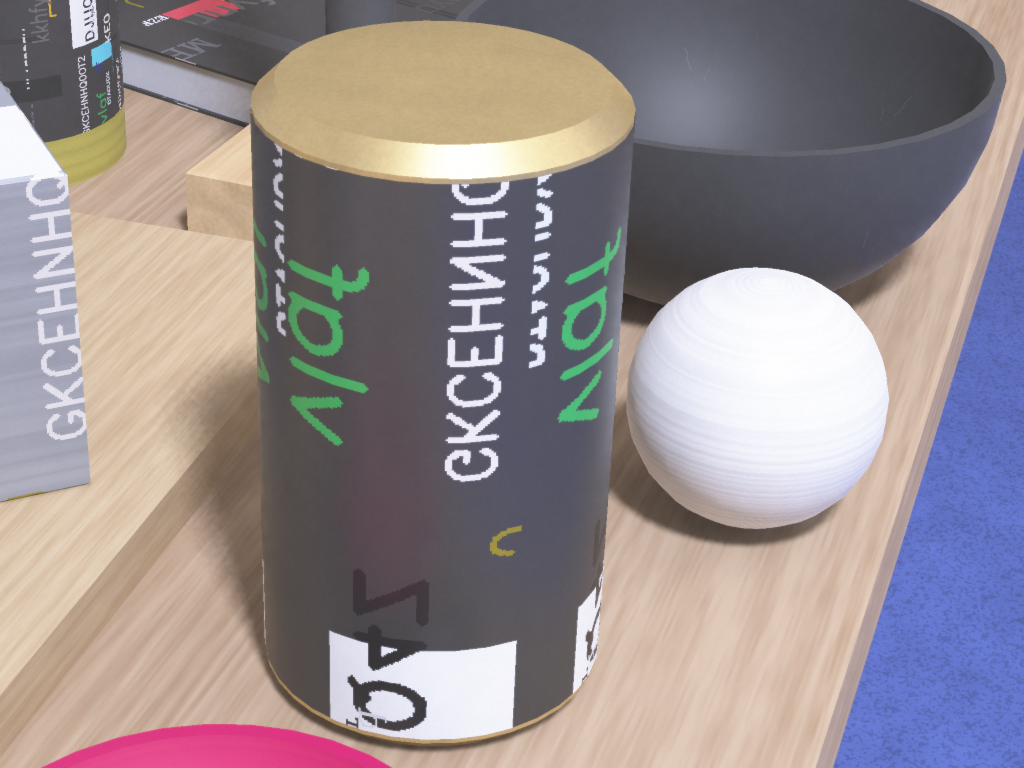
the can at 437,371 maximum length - 133 mm.
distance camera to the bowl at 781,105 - 608 mm.
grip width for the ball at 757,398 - 56 mm.
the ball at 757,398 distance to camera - 421 mm.
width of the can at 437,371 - 64 mm.
